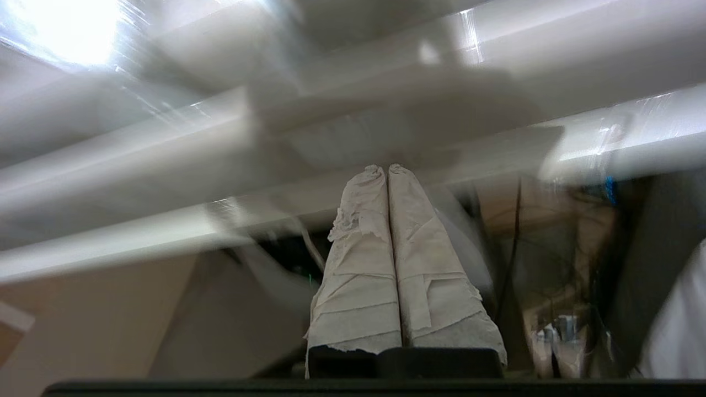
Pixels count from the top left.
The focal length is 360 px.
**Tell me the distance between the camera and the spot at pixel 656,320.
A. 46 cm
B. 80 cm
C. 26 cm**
B

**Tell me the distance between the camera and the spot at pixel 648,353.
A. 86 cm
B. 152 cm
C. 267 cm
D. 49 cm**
A

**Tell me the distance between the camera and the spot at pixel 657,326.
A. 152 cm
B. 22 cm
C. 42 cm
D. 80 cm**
D

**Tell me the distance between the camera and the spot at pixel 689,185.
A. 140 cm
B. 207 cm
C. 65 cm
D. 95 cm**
C

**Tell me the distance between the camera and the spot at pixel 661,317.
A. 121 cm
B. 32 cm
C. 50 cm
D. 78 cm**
D

